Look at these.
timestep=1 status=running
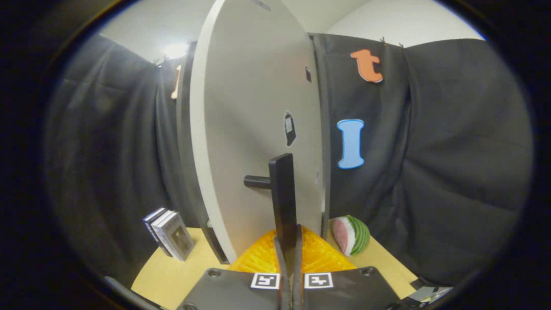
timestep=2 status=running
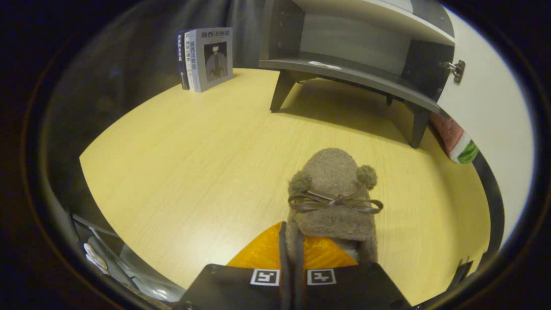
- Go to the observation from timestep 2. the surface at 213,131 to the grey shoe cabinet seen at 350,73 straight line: 11.0 in
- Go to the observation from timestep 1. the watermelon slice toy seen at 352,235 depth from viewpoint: 23.2 in
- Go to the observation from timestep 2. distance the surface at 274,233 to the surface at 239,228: 2.7 in
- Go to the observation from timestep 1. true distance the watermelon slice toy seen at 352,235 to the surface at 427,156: 26.5 in
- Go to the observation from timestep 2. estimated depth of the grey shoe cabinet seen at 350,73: 9.3 in
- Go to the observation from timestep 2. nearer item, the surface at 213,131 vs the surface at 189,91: The surface at 213,131
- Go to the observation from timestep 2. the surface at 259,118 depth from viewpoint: 13.1 in
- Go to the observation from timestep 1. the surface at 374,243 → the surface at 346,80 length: 39.5 in
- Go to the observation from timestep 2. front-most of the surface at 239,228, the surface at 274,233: The surface at 274,233
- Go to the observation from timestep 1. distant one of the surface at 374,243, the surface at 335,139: The surface at 335,139
